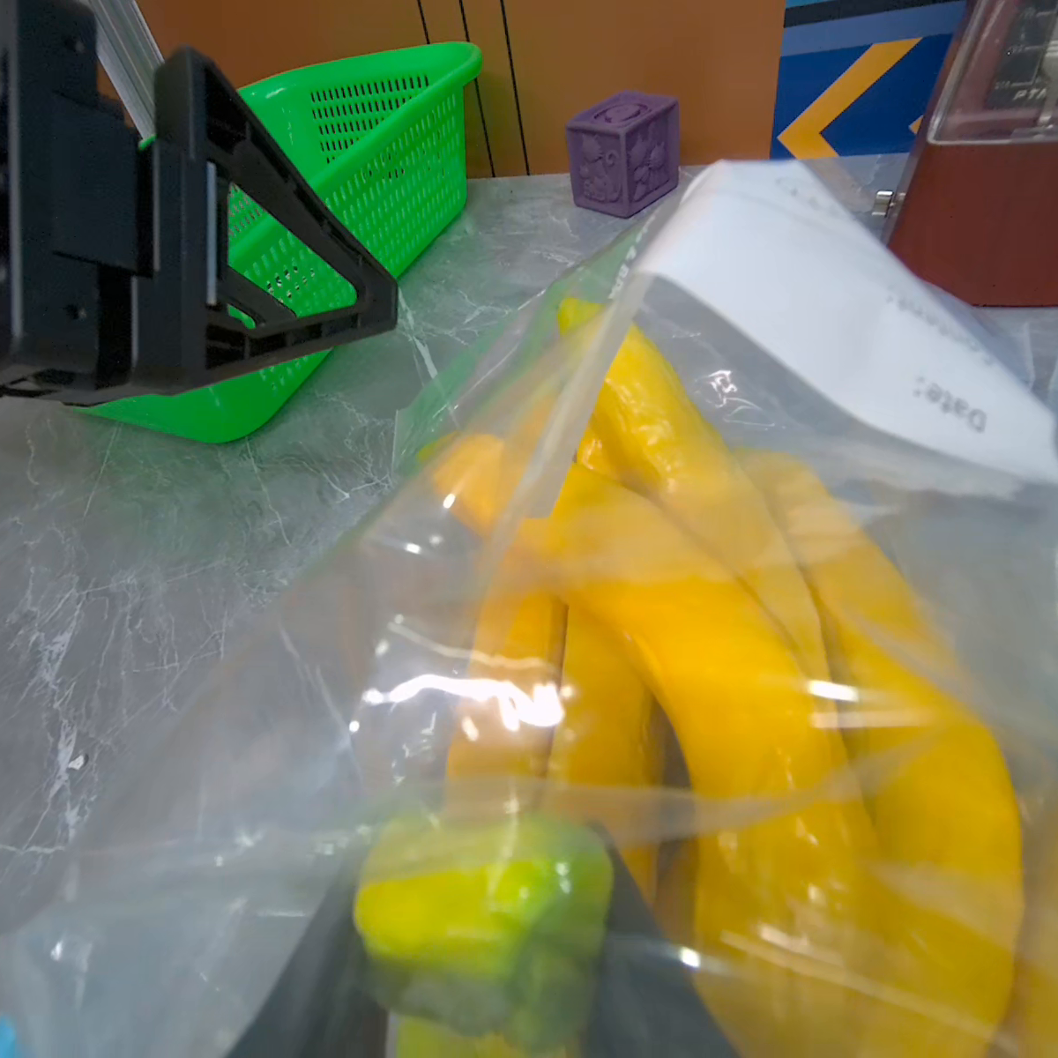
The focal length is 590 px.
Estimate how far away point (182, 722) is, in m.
0.237
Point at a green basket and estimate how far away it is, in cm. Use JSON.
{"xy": [376, 167], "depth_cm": 37.6}
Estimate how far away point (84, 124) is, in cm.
12.0
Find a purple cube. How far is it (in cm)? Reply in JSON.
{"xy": [623, 137], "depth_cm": 39.5}
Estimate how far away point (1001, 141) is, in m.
0.253
